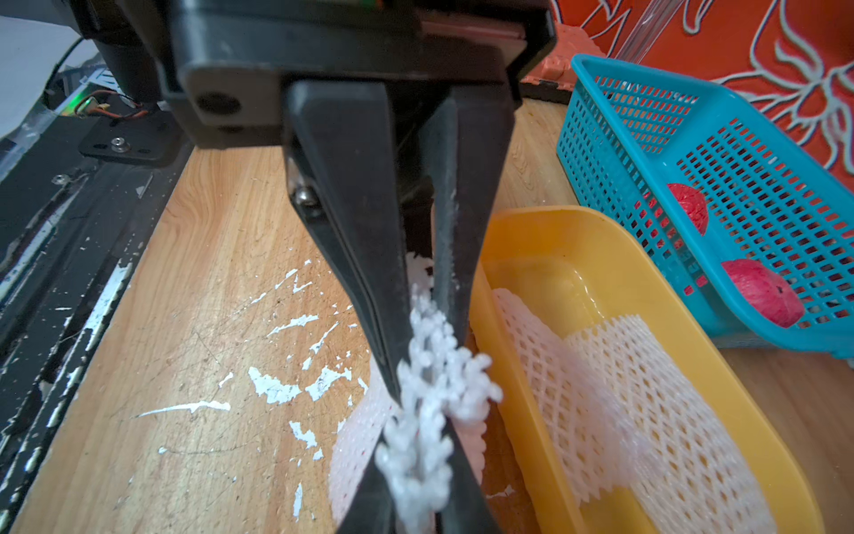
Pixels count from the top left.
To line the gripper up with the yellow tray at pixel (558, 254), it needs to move 5.8 inches right.
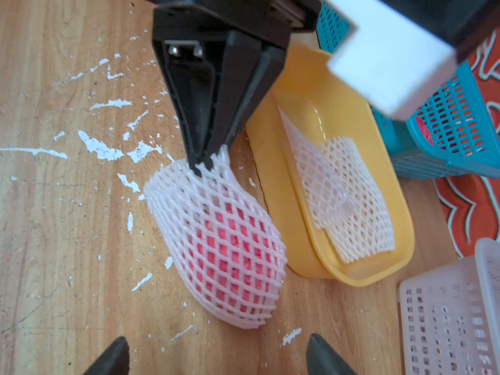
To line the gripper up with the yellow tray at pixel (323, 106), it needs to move 5.8 inches right.
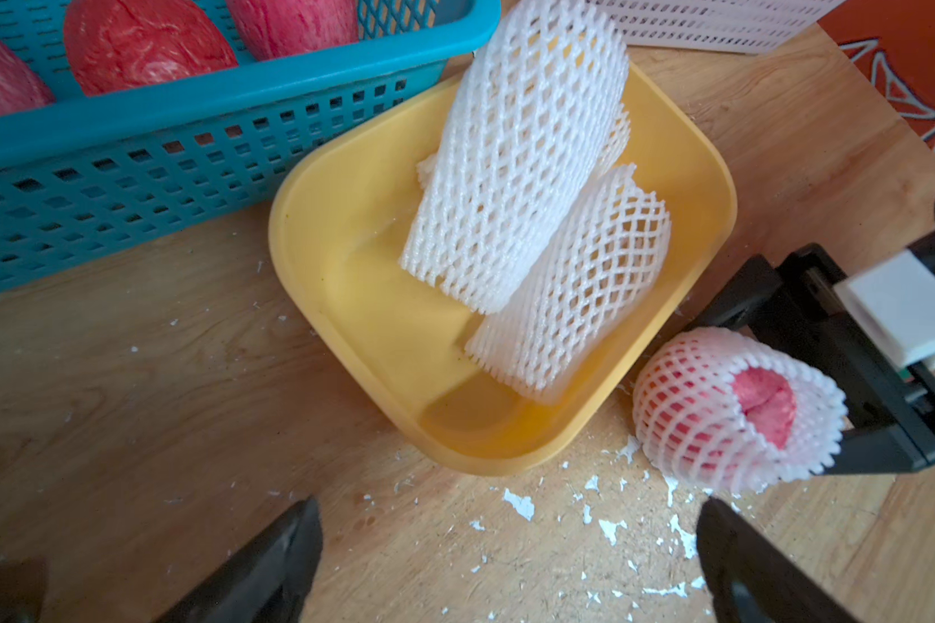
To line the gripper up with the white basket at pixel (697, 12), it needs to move 6.3 inches right.
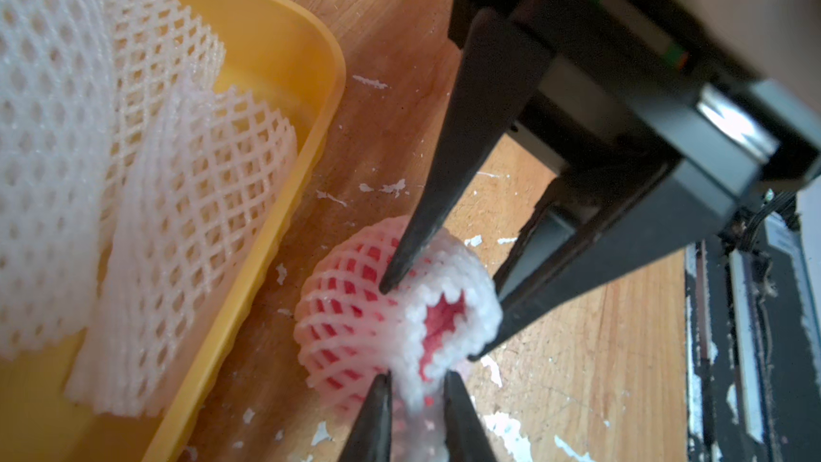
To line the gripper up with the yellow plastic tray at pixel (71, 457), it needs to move 5.5 inches left.
